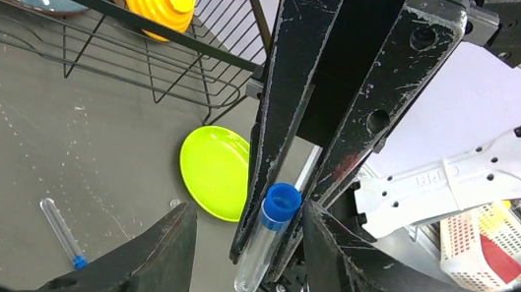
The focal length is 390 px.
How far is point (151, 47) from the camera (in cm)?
59.9
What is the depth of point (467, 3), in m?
0.13
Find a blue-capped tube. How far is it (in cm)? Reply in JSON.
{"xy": [283, 201], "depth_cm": 14.7}
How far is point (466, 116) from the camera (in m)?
0.70
